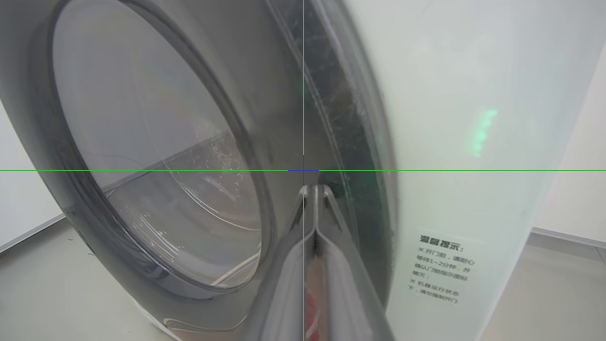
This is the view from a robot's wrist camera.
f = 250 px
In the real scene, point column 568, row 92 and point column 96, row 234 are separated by 44.5 cm, point to point.
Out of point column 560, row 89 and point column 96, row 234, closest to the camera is point column 560, row 89.
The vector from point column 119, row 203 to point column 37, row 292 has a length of 67.0 cm.
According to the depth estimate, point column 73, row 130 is 28.0 cm from the camera.
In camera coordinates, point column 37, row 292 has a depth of 64.2 cm.
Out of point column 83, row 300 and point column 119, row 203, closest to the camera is point column 119, row 203.
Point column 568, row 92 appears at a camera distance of 9.0 cm.
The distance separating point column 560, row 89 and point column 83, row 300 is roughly 93.5 cm.
